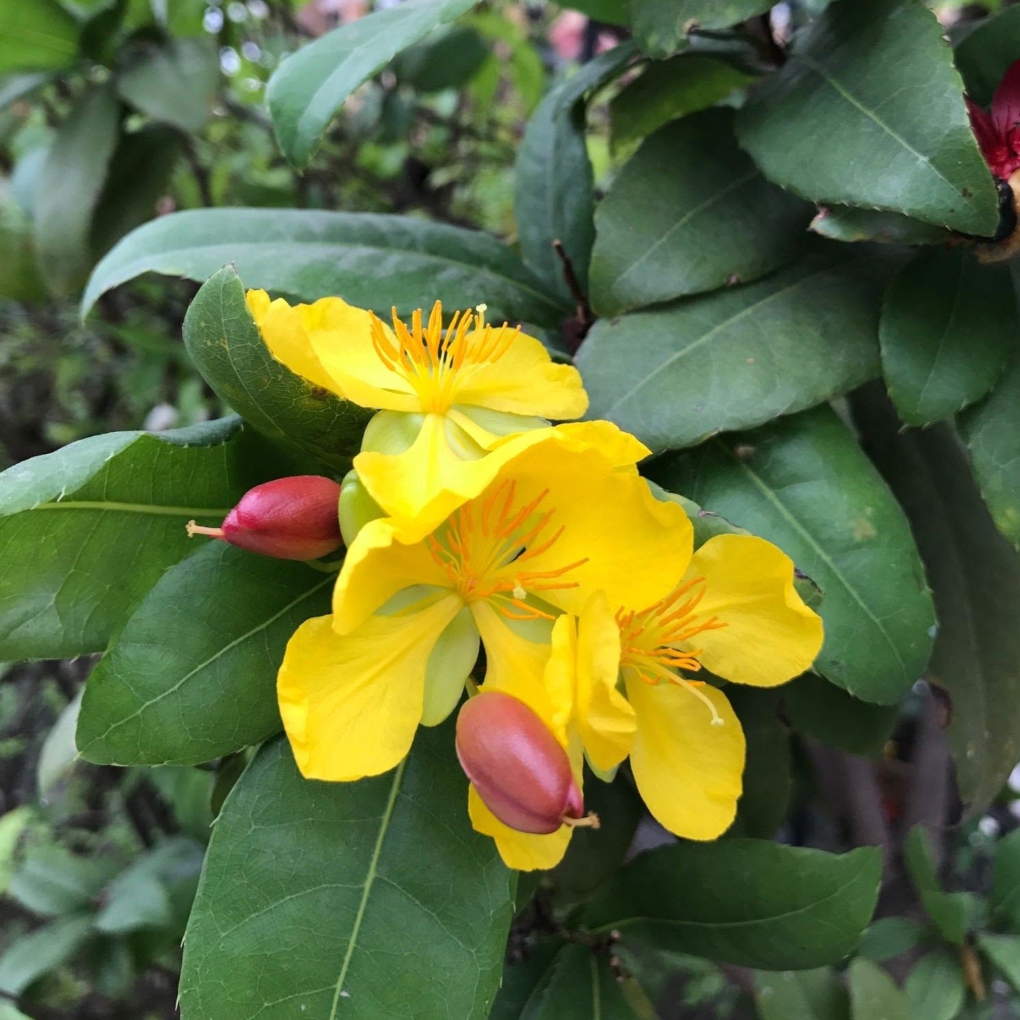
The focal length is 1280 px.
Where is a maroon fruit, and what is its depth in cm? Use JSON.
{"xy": [284, 519], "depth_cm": 11.9}
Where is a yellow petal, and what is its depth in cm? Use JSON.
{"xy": [601, 528], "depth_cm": 12.2}
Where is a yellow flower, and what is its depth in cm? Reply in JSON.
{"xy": [474, 597], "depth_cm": 12.5}
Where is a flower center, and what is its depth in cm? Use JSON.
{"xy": [501, 552], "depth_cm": 12.5}
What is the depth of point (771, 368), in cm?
15.0
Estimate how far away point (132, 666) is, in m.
0.125
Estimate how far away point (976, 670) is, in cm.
16.9
